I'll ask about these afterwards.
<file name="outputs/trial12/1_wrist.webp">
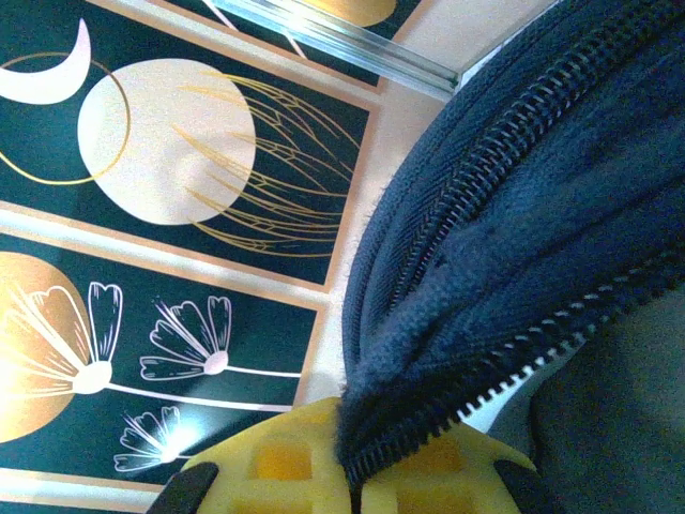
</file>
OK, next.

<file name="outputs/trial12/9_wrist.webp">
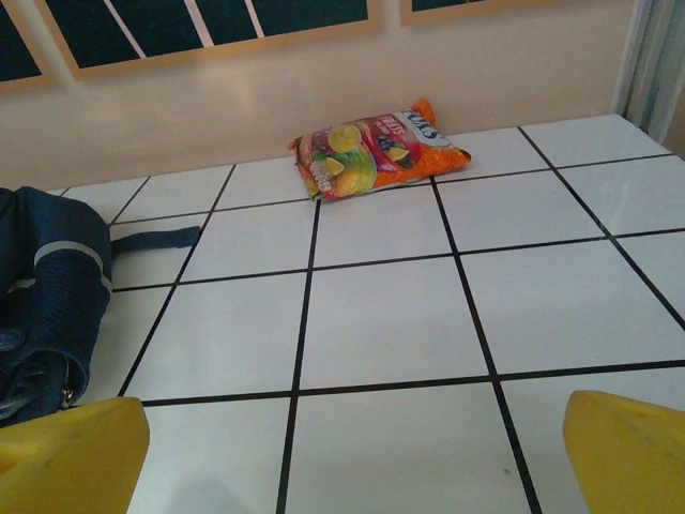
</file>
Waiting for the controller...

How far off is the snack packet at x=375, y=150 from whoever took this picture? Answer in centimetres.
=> 36.4 cm
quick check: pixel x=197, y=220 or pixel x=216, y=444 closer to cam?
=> pixel x=216, y=444
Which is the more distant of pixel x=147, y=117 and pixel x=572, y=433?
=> pixel x=147, y=117
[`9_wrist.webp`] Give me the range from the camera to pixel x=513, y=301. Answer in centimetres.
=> 24.4 cm
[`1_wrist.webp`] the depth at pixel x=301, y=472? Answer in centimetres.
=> 7.3 cm
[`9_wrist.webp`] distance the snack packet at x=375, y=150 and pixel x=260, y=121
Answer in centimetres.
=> 16.9 cm
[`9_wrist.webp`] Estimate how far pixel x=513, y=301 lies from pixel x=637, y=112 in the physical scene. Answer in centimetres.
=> 32.3 cm
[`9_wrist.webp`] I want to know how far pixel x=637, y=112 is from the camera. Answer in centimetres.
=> 42.6 cm
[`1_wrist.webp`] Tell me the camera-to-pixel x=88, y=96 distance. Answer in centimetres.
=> 60.0 cm
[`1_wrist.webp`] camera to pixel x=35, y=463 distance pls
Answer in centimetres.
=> 58.0 cm
